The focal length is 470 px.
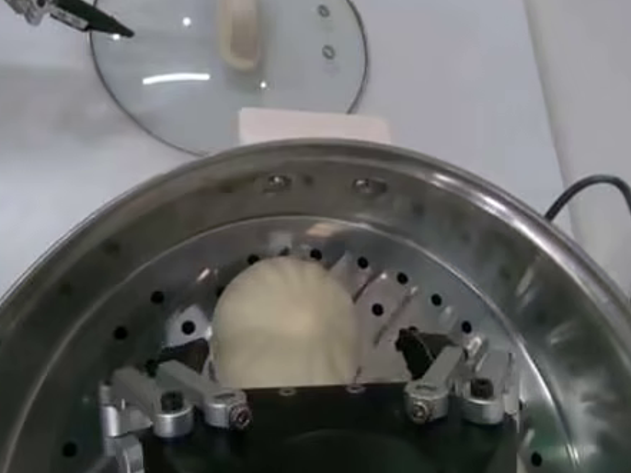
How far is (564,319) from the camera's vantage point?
231 millimetres

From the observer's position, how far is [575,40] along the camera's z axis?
1.761ft

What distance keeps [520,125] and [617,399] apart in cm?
38.8

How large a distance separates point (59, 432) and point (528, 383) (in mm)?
243

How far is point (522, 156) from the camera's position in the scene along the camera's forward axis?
526mm

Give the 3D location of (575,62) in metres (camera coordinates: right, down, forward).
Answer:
(0.284, -0.191, 0.534)

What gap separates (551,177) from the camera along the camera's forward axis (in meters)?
0.528

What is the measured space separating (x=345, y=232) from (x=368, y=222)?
14 millimetres

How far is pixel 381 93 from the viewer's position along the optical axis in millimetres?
499

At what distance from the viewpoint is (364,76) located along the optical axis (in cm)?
49.1

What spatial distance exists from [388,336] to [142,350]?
0.449 feet

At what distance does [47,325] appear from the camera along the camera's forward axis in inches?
8.50

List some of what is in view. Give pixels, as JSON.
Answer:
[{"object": "baozi", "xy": [286, 319]}]

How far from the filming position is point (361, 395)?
16.2cm

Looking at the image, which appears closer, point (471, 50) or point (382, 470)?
point (382, 470)

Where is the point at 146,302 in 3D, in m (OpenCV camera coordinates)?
(-0.085, 0.033, 0.231)

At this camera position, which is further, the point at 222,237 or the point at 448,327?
the point at 448,327
